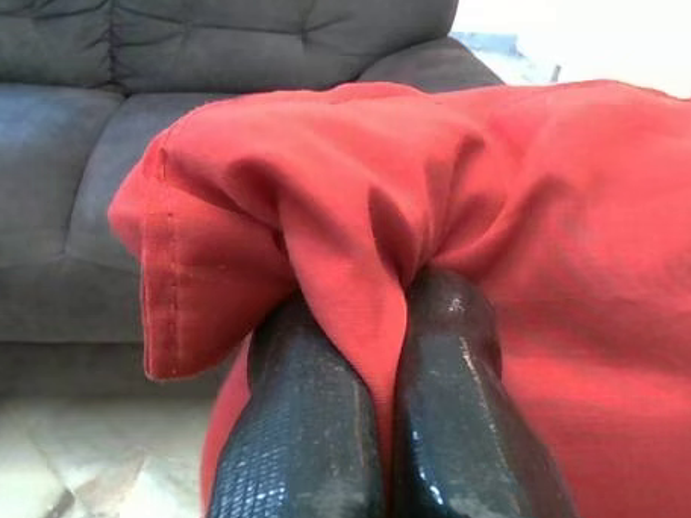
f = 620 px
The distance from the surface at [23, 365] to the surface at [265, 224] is 97 cm.
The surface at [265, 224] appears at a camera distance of 8 cm.
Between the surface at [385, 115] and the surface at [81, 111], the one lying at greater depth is the surface at [81, 111].
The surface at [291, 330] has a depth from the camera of 7 cm.
